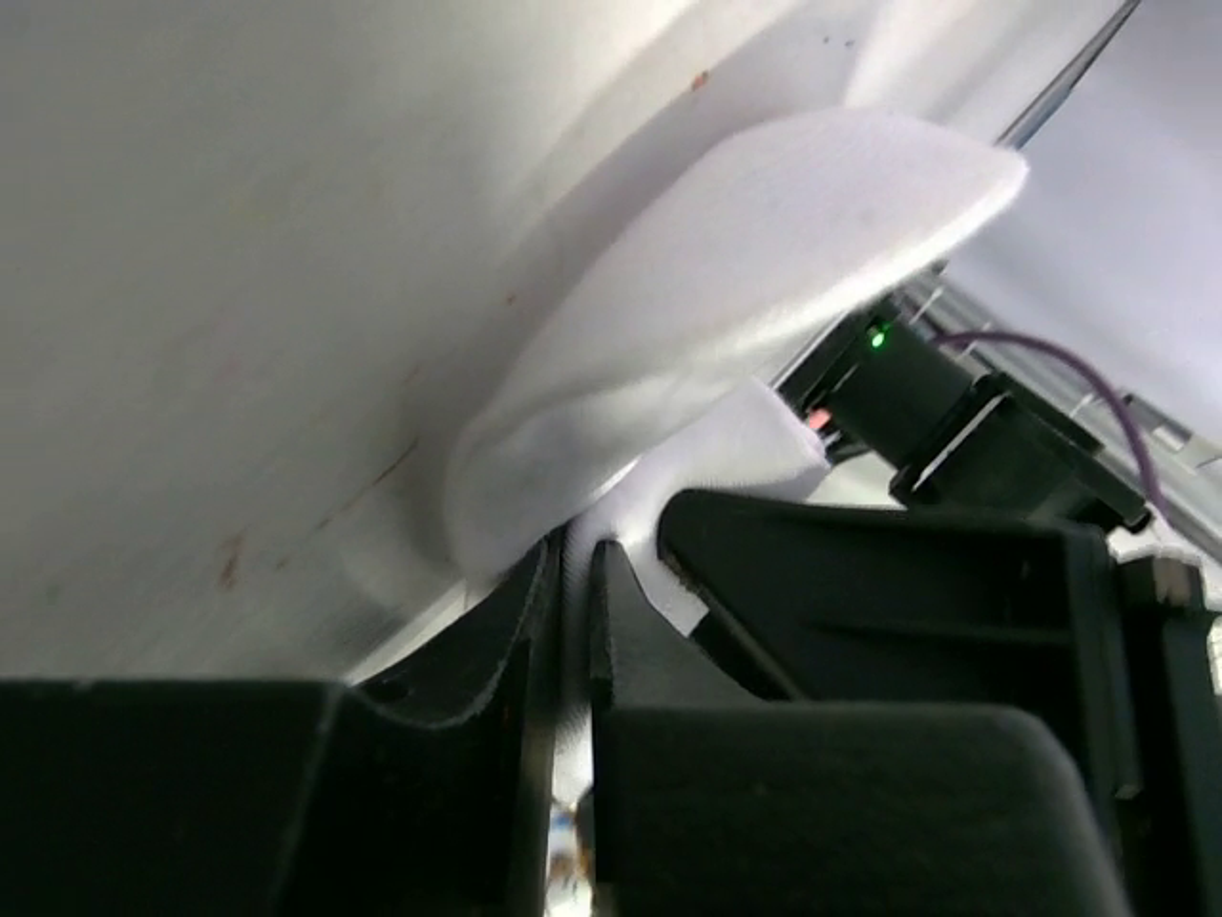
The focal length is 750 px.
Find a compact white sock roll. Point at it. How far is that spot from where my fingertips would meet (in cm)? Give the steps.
Where the fingertips would meet: at (578, 552), depth ≈ 14.9 cm
Compact white sock roll: at (812, 211), depth ≈ 8.1 cm
Forward = object depth − fingertip depth = 8.1 − 14.9 = -6.8 cm
Right of the fingertips ≈ 2.8 cm
Down from the fingertips ≈ -4.5 cm
Distance = √(forward² + right² + down²) = √((-6.8)² + 2.8² + (-4.5)²) = 8.6 cm
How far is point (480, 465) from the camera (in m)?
0.09
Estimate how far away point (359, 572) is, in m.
0.09
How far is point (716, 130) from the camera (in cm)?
8.3
